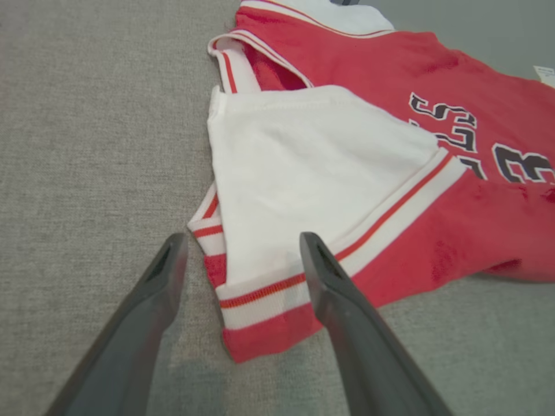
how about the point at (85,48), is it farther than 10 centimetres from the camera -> Yes
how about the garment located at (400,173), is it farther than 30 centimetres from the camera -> No
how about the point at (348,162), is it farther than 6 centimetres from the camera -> Yes
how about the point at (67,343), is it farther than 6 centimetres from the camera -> Yes
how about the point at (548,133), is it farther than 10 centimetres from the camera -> Yes
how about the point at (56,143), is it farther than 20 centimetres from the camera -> No
